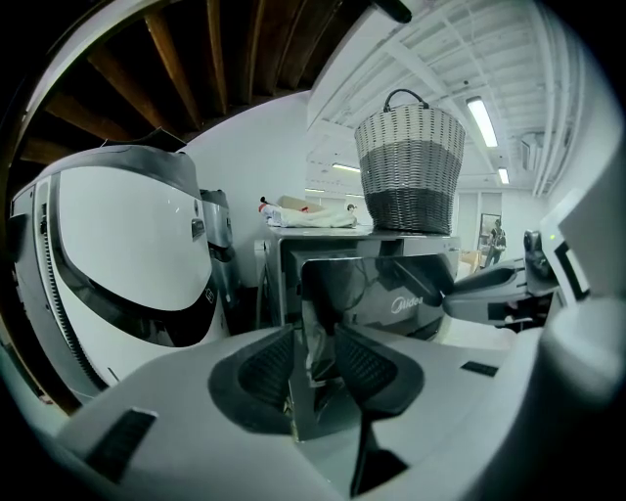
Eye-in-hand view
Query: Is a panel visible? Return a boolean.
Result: true
